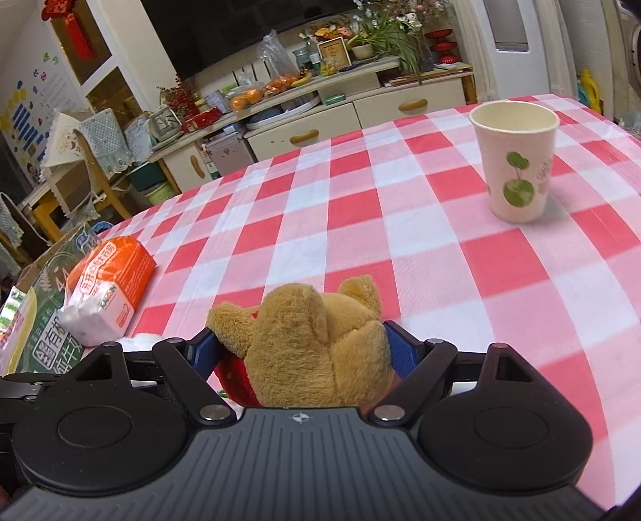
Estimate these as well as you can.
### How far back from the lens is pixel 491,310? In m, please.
0.162 metres

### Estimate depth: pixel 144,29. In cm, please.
123.9 centimetres

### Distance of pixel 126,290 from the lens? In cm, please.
29.5 centimetres

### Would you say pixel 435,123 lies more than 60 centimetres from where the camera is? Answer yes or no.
No

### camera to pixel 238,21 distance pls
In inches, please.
47.4 inches

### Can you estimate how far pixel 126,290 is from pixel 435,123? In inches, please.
18.9 inches

